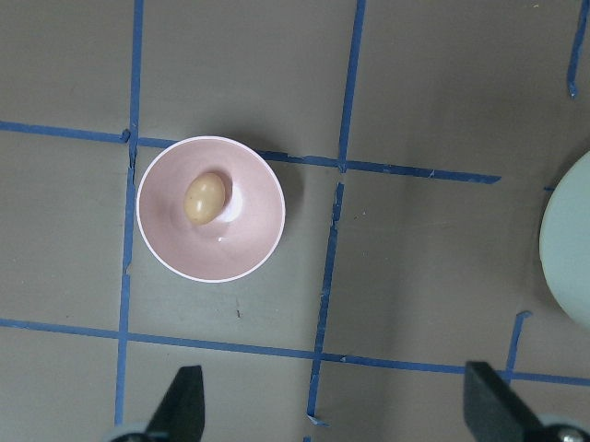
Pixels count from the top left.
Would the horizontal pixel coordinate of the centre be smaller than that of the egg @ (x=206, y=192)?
no
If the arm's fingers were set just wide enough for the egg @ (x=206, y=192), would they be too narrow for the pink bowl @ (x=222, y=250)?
yes
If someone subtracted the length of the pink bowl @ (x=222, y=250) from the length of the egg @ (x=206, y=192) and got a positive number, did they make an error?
yes
